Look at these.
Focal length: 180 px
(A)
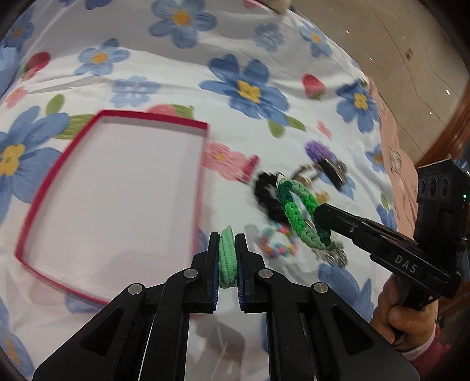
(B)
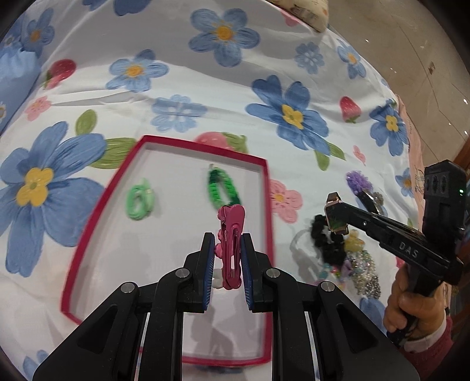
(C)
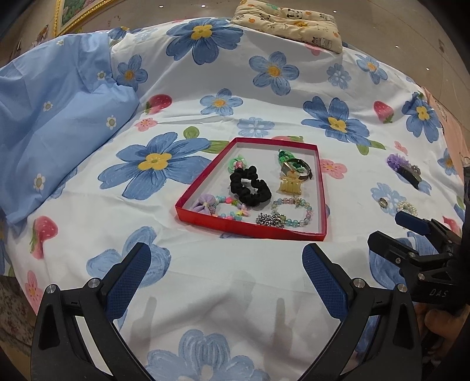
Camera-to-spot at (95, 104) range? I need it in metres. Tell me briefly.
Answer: Roughly 0.445 m.
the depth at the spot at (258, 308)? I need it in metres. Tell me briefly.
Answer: Around 0.127 m.
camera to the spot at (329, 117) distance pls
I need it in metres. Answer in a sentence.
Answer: The spot at (329, 117) sits about 0.548 m away.
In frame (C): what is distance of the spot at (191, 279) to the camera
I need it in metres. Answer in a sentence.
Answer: The camera is 0.143 m from the spot at (191, 279).
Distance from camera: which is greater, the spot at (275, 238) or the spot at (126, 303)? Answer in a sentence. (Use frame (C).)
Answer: The spot at (275, 238) is further.
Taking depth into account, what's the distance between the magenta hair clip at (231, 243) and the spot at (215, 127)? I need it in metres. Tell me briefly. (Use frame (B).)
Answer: 0.276 m or so.
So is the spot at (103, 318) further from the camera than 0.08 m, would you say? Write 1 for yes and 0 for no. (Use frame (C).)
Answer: 0
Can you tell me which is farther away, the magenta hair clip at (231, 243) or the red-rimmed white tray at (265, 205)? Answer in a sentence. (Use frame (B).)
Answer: The red-rimmed white tray is deeper.
